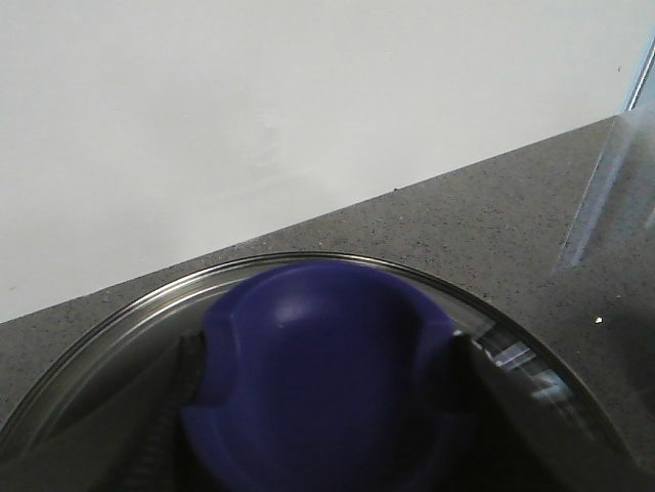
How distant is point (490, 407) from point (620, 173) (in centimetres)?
52.2

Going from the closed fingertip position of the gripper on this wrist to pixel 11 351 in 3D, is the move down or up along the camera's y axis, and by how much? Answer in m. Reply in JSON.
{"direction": "down", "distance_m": 0.049}

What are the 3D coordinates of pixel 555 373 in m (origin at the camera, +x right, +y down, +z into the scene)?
(0.071, 0.046, 0.160)

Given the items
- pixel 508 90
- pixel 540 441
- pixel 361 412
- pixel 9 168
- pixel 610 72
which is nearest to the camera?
pixel 540 441

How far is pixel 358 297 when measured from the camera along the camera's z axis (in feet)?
0.387

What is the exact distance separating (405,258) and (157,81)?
0.754ft

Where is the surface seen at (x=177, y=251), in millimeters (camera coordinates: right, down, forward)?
(-118, 20, 398)

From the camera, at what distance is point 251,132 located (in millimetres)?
376

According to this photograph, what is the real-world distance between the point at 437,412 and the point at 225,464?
4.1cm

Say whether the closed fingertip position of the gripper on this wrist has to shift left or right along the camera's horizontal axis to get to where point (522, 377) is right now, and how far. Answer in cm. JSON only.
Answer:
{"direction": "right", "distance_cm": 3.6}

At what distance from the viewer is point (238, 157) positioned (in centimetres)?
38.2

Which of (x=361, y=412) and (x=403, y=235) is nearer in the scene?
(x=361, y=412)

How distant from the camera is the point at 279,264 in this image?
20.3cm

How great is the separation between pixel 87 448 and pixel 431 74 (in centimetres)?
42.3

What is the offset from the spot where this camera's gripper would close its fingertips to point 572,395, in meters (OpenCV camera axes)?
(0.076, 0.019, 0.040)

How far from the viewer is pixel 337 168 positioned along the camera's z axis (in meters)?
0.442

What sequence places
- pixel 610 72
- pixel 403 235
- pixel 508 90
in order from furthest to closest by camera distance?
pixel 610 72 → pixel 508 90 → pixel 403 235

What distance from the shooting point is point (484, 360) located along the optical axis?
0.341 feet

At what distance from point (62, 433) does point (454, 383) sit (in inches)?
2.75

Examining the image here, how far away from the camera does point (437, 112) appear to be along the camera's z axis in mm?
472

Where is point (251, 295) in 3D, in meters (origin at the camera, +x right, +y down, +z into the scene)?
(-0.017, 0.016, 0.112)

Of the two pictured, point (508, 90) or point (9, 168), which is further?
point (508, 90)

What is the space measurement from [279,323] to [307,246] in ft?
1.020

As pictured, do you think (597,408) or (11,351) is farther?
(11,351)

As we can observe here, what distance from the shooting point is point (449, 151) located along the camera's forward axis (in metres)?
0.511

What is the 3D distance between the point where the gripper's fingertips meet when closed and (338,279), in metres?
0.021

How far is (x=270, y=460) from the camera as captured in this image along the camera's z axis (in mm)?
93
